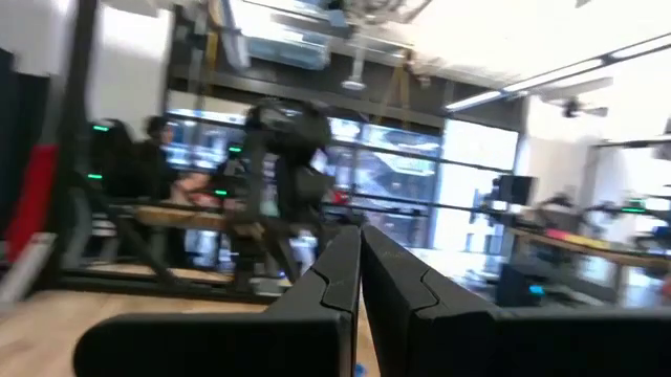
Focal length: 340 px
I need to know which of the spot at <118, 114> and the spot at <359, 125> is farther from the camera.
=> The spot at <359, 125> is farther.
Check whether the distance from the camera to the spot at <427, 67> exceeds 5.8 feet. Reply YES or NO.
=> YES
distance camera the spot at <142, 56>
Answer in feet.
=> It's 10.5 feet away.
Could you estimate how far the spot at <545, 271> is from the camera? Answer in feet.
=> 10.1 feet, roughly.
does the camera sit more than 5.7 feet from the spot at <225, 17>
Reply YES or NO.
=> YES
